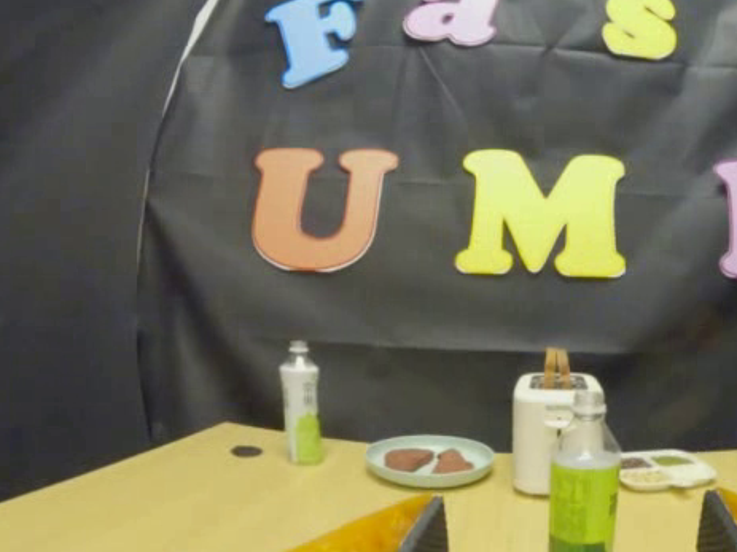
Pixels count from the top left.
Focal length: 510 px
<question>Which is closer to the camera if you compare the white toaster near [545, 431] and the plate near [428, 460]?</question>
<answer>Pretty sure it's the white toaster.</answer>
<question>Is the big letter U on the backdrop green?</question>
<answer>No, it's orange.</answer>
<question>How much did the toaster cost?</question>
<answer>Can't tell from the photo.</answer>
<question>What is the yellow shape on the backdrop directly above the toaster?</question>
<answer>It is a large letter M.</answer>
